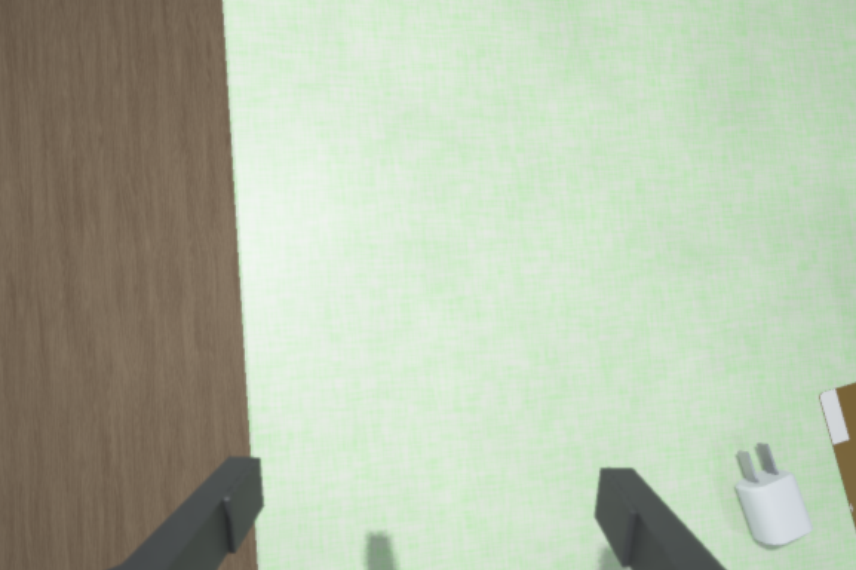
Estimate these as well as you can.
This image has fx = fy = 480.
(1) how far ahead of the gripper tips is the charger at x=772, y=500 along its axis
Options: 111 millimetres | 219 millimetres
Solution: 111 millimetres
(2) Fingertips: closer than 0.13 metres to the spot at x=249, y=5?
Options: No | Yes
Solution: No
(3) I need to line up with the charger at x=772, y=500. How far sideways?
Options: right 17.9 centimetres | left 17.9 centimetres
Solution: right 17.9 centimetres
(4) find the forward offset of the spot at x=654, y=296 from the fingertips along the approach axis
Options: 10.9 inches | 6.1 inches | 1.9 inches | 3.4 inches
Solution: 6.1 inches
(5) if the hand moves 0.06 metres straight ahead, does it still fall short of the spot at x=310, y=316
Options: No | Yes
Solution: Yes
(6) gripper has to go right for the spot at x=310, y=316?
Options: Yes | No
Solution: No
